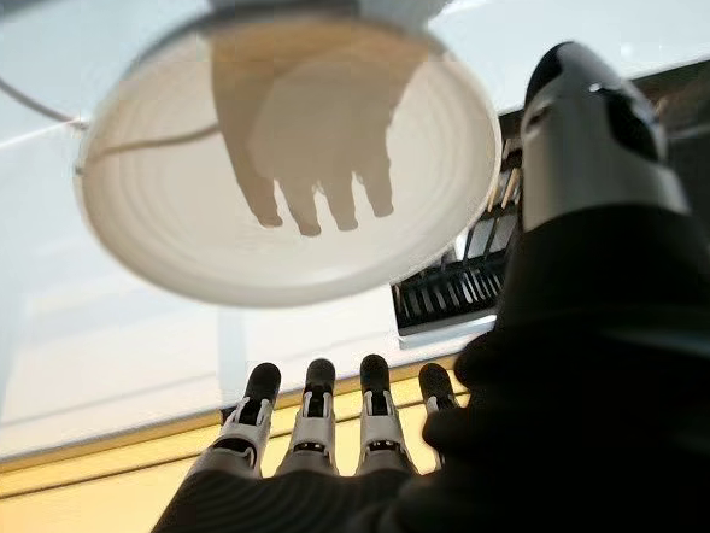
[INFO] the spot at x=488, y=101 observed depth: 0.170m
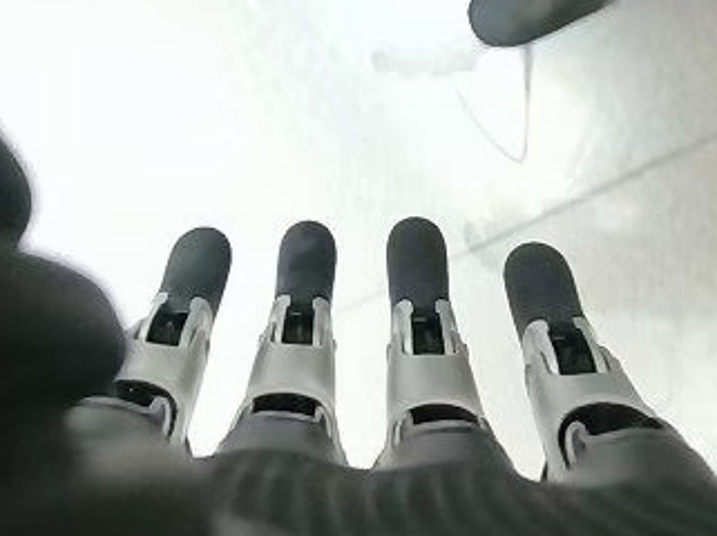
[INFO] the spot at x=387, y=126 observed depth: 0.566m
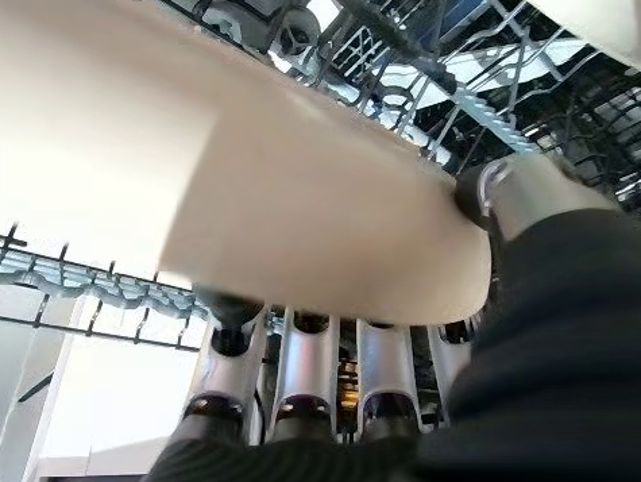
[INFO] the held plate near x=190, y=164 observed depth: 0.075m
